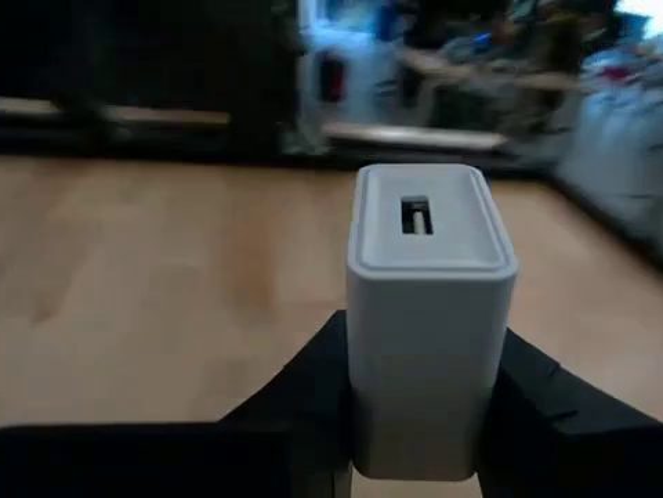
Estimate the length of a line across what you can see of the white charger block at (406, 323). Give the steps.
Physical span ≈ 2.3 cm
Edges: (348, 323), (506, 323)
Span in the image = 506 − 348 = 158 px
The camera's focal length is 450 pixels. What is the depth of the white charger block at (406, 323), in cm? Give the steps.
Distance from the camera = focal length × physical span / span in the image = 450 × 2.3 / 158 = 6.6 cm
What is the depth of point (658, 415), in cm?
25.0
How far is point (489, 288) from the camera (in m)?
0.06
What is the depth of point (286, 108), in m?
0.47
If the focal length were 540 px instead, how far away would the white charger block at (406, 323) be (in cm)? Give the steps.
Distance from the camera = focal length × physical span / span in the image = 540 × 2.3 / 158 = 7.9 cm
